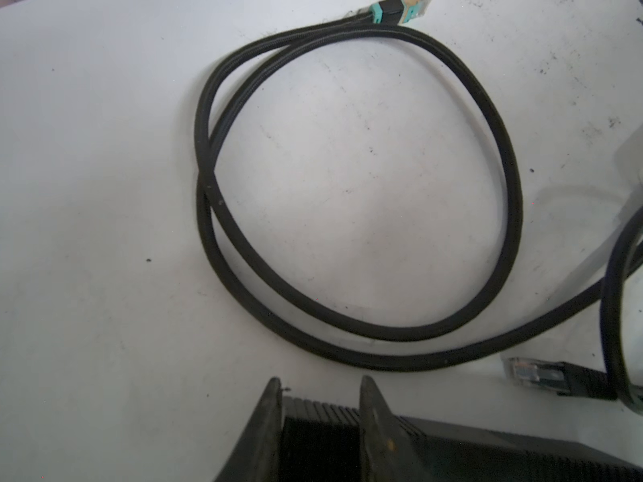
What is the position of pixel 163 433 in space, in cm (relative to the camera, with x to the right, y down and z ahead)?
(-6.3, 7.1, 10.8)

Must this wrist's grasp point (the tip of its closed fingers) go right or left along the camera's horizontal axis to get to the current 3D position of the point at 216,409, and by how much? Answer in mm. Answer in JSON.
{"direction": "left", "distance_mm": 42}

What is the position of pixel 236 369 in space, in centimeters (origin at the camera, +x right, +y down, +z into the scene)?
(-3.6, 5.1, 11.6)

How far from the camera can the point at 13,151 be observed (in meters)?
0.12

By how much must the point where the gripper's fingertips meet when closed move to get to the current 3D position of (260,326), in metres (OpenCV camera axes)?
(-0.026, -0.013, 0.026)

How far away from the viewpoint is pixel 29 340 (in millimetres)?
108

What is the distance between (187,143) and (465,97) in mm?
166

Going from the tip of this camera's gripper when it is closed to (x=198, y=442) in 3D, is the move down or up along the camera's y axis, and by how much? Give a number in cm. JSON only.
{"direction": "down", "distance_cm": 2.6}

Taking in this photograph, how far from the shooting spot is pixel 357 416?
107mm

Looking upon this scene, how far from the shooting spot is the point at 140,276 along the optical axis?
119 mm

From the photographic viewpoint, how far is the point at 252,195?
0.441 feet

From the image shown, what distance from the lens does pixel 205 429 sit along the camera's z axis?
0.11 meters

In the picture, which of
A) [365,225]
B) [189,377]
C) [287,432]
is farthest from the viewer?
[365,225]

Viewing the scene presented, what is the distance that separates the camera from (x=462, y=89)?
0.17 metres

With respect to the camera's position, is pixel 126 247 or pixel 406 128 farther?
pixel 406 128

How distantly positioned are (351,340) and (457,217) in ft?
0.28

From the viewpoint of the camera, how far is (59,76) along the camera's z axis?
0.442 ft

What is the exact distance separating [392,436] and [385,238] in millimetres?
86

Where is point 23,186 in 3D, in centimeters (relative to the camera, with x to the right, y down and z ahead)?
(-13.5, -2.3, 12.1)

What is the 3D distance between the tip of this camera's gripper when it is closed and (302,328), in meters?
0.03

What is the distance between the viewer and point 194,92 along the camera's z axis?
0.469 ft

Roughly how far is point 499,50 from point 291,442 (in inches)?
9.57

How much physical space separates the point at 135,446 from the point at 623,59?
36.8cm

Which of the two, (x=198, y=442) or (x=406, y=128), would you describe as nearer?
(x=198, y=442)

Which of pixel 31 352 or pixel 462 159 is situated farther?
pixel 462 159

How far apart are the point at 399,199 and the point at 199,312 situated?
11.1cm

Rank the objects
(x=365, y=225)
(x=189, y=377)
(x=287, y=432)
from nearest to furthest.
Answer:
1. (x=287, y=432)
2. (x=189, y=377)
3. (x=365, y=225)
